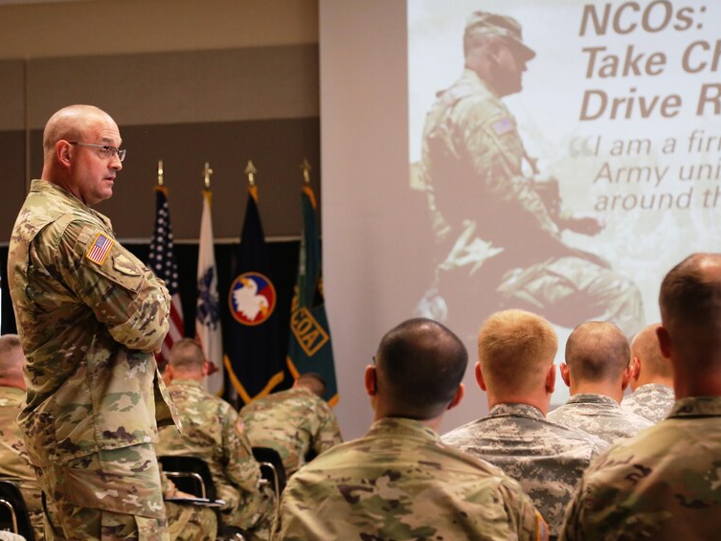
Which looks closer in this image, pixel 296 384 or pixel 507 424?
pixel 507 424

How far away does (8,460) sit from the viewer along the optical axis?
196 inches

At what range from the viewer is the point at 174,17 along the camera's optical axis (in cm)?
964

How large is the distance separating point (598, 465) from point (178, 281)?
25.4 ft

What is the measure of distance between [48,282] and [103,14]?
7.12m

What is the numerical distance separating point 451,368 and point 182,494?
2.47 m

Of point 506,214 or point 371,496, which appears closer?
point 371,496

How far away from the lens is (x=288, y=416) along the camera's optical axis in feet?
22.5

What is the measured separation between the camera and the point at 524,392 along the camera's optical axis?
2973 mm

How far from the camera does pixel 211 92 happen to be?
954 cm

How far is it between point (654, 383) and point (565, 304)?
4.34 m

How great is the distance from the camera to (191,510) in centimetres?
548

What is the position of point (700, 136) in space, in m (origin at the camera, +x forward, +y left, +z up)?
(8.26, -2.39, 0.94)

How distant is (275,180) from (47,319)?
250 inches

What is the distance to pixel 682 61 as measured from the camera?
8311 mm

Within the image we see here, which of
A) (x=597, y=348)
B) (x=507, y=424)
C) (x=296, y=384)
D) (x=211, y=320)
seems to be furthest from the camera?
(x=211, y=320)

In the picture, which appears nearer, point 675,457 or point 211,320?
point 675,457

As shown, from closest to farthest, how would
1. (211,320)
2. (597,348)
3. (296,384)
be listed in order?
1. (597,348)
2. (296,384)
3. (211,320)

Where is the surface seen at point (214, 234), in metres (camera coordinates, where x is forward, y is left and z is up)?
(9.46, 1.18, 0.29)

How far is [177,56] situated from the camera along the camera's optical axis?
9.60 metres

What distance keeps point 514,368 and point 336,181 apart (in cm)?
606

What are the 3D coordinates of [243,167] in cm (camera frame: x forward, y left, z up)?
(947, 95, 84)

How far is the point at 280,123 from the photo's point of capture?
9.41 meters
